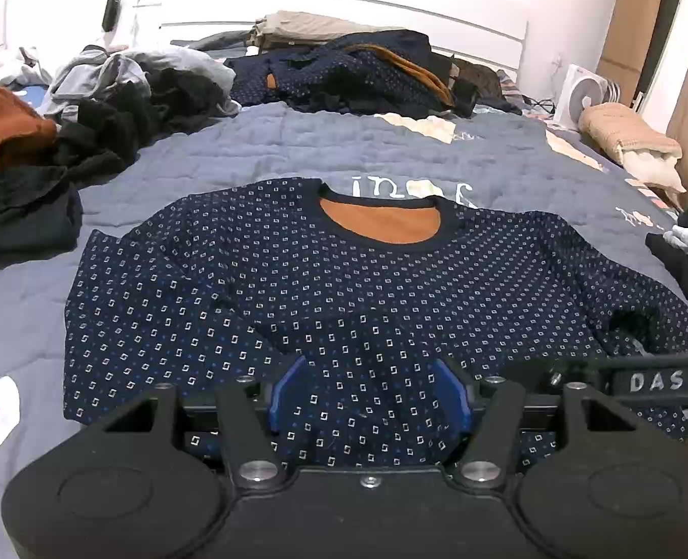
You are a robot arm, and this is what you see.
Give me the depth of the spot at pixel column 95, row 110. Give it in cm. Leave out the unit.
39
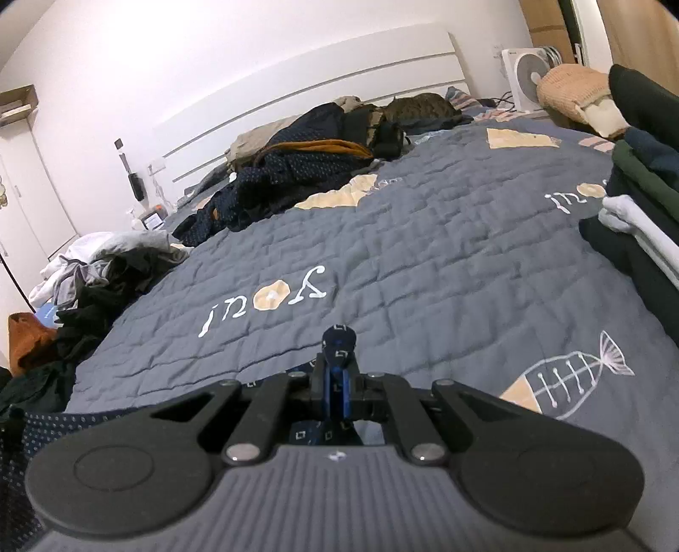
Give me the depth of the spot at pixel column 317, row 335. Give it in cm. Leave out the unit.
36
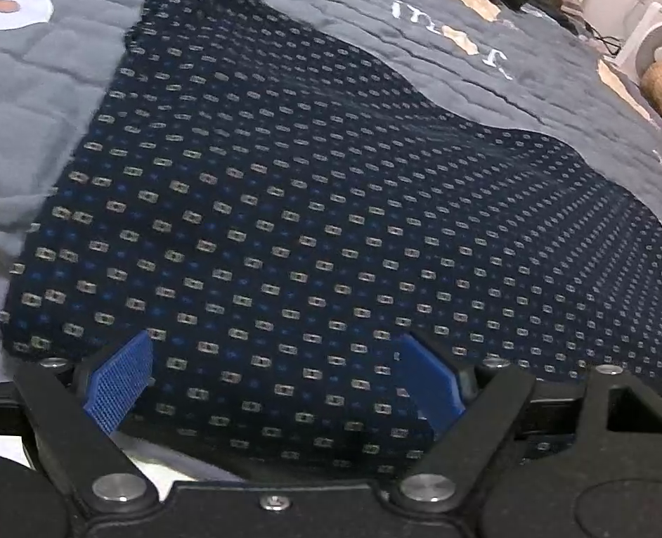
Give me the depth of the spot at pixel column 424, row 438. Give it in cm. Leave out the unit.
20
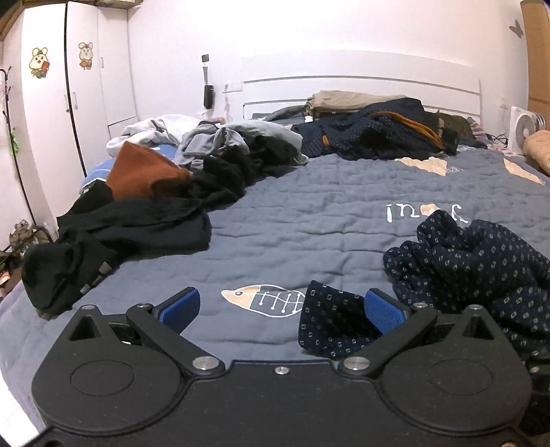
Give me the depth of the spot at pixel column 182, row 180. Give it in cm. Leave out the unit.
47
